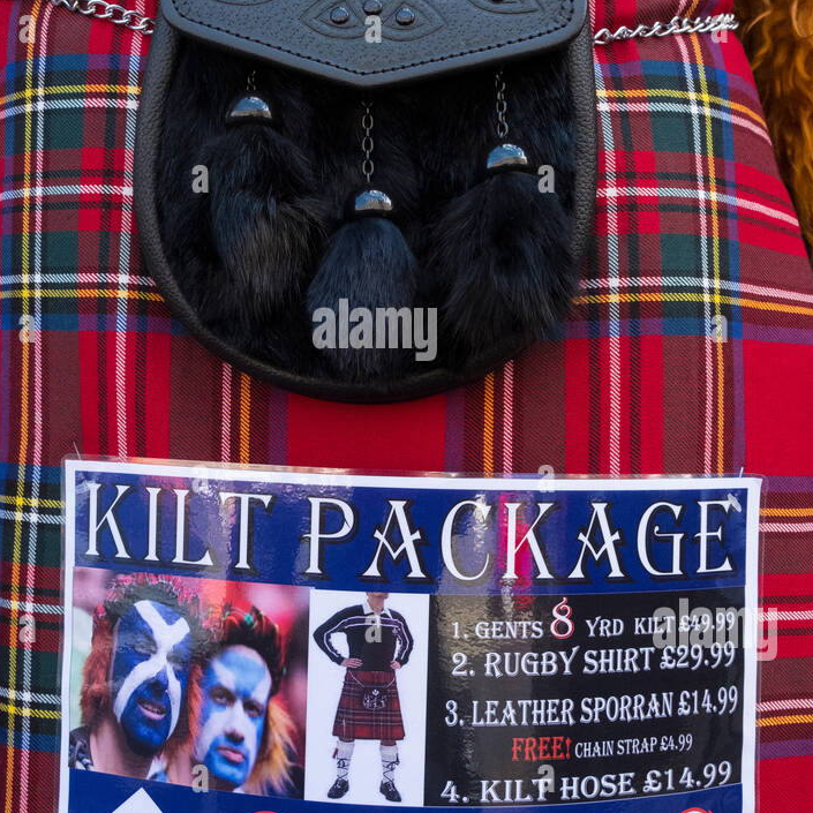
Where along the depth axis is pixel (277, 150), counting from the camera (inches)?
20.2 in
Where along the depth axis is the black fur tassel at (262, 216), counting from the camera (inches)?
19.9 in
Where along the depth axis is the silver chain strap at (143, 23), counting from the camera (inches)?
21.8 in
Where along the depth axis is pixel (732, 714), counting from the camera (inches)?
21.4 in
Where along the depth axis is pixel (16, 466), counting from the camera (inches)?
22.1 in
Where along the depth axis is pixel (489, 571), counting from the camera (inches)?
20.3 in
